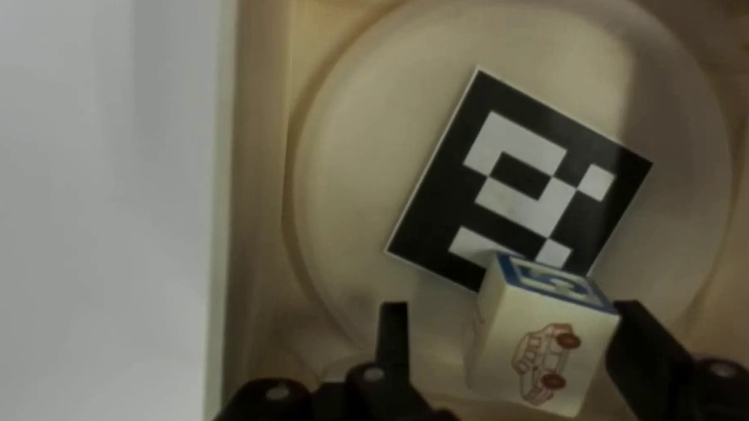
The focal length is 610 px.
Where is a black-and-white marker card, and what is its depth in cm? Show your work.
Position in the image: (516, 186)
Endpoints: (474, 289), (565, 116)
Size in pixels = sqrt((565 - 474)**2 + (289 - 116)**2) = 195 px
Physical size ~ 5.1 cm
Depth = focal length * physical size / size in pixels = 610 * 5.1 / 195 = 16.0 cm
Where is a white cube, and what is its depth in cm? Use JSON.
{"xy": [545, 349], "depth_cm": 14.0}
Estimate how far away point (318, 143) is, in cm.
15.7
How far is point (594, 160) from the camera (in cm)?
15.8
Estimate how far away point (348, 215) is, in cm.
16.3
